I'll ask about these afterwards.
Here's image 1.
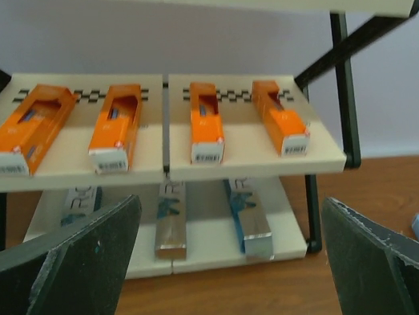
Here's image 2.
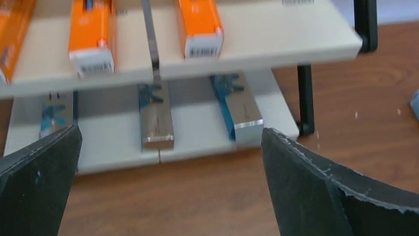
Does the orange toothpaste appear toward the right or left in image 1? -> right
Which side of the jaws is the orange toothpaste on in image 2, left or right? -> left
